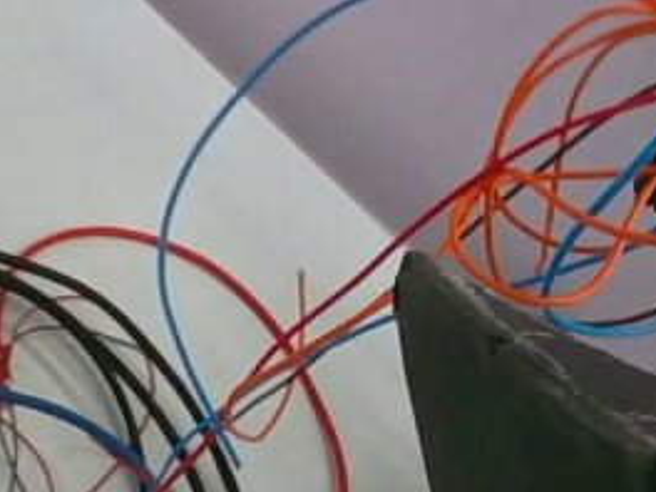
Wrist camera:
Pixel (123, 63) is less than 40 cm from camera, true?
nope
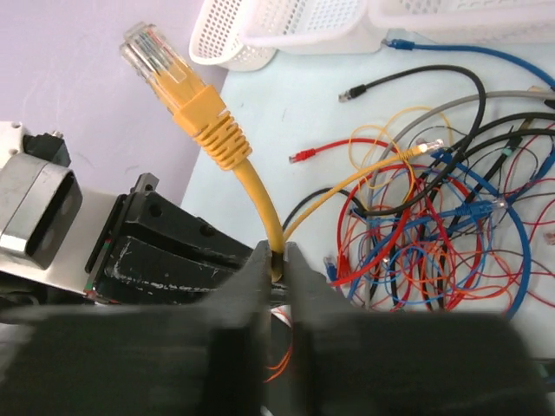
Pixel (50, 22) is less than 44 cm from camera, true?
nope
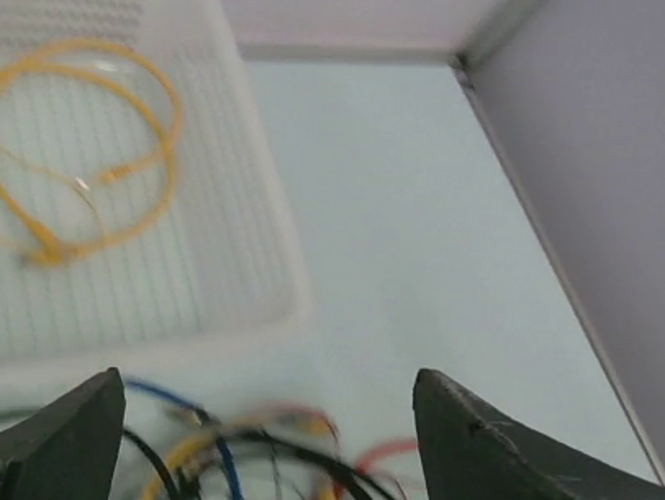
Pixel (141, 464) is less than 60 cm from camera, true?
yep
